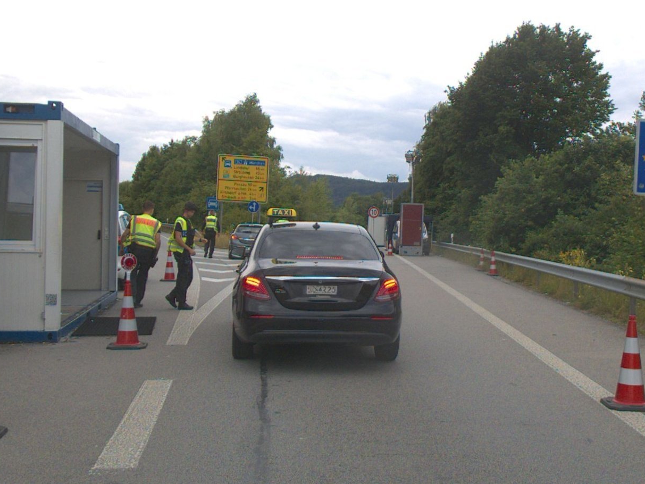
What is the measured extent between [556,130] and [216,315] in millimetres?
34532

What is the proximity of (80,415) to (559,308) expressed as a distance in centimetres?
1147

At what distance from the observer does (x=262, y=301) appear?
28.0 ft

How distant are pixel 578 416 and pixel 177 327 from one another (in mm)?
6552

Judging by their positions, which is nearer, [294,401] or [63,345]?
[294,401]

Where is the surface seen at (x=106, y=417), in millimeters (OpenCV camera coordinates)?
(-1656, 1282, 6693)

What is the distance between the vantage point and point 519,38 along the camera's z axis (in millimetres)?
47201

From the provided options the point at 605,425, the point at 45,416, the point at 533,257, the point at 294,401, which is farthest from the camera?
the point at 533,257

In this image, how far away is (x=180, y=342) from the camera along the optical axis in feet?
35.0

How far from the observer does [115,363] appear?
9.25 meters

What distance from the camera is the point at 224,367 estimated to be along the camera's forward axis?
8968mm

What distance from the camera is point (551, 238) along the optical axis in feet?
87.8

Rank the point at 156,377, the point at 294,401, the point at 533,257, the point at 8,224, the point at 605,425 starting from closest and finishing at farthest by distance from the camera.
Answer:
1. the point at 605,425
2. the point at 294,401
3. the point at 156,377
4. the point at 8,224
5. the point at 533,257

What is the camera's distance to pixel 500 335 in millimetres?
11919

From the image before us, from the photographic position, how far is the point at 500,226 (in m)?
29.5

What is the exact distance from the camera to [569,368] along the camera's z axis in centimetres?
927

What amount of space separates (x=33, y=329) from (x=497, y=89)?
3786 cm

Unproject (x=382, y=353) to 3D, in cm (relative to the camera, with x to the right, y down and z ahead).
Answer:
(66, 117, 952)

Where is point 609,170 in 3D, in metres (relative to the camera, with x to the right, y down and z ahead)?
(9.49, -2.25, 28.04)

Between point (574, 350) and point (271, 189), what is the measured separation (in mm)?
55981

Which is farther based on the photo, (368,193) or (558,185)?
(368,193)

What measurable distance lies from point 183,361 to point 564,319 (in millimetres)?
7505
